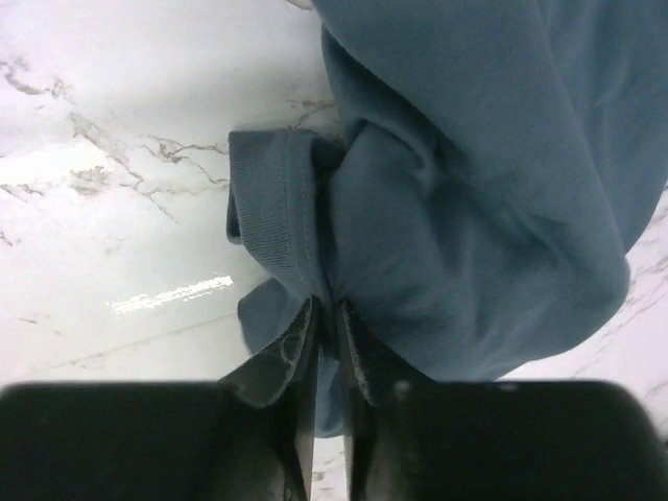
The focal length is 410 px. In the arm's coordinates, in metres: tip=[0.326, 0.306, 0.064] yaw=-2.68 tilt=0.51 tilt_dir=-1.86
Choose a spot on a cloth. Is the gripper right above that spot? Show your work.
Cloth: pixel (491, 190)
Where the gripper would land: (288, 247)
Gap right in the image: about 0.059 m
Gap up in the image: about 0.040 m
Image right, in the arm's axes = (cos(yaw), sin(yaw)) = (cos(-2.68), sin(-2.68)) = (-0.895, -0.445)
Image up, in the arm's axes = (-sin(yaw), cos(yaw)) = (0.445, -0.895)
Move = gap right * image right + gap up * image up = 0.059 * (-0.895, -0.445) + 0.040 * (0.445, -0.895) = (-0.035, -0.062) m
New position = tip + move = (0.326, 0.306) + (-0.035, -0.062) = (0.291, 0.244) m
Distance to move = sqrt((-0.035)^2 + (-0.062)^2) = 0.071 m
Lined up (within 0.02 m)? 0.071 >= 0.02, so no
